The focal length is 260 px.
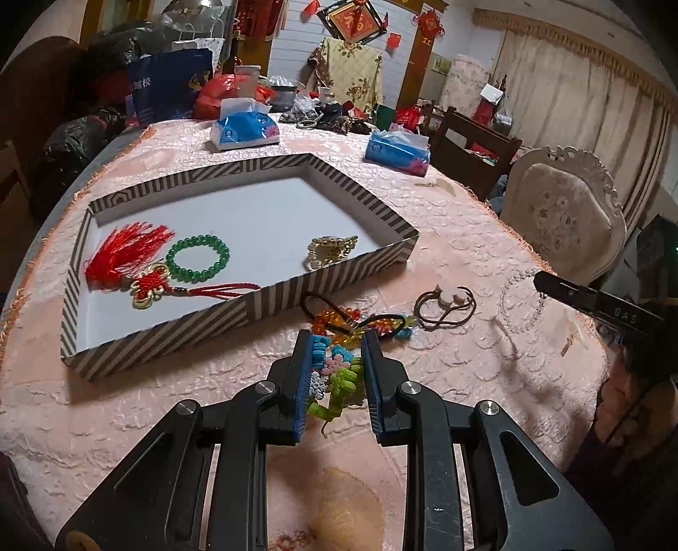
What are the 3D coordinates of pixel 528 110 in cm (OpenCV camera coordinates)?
(240.7, -208.1, 205.9)

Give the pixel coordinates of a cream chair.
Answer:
[564, 221]

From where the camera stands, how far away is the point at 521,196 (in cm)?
70.4

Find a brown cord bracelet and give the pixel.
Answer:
(443, 307)

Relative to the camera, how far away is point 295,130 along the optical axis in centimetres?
60.2

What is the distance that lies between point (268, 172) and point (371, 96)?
303.7cm

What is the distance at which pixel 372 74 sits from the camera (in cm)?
236.4

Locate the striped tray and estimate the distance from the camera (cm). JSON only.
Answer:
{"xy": [178, 331], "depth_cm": 14.5}

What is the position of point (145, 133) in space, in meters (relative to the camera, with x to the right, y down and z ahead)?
(-0.523, -0.399, 0.496)

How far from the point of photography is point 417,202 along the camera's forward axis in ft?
1.32

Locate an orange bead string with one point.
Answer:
(343, 318)

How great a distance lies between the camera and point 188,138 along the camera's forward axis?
0.47 metres

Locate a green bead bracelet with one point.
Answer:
(198, 257)

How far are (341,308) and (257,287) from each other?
0.238ft

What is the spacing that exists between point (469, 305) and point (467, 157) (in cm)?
88.1

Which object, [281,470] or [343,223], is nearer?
[281,470]

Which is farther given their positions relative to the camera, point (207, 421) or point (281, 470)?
point (281, 470)

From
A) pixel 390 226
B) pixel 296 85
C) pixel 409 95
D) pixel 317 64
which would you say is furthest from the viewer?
pixel 409 95

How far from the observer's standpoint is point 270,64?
1971 mm

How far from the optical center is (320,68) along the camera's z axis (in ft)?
6.88

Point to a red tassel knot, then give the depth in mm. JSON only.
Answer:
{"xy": [127, 259], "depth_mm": 202}

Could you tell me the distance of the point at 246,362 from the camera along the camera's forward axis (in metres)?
0.17

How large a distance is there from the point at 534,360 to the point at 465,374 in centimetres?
10.5
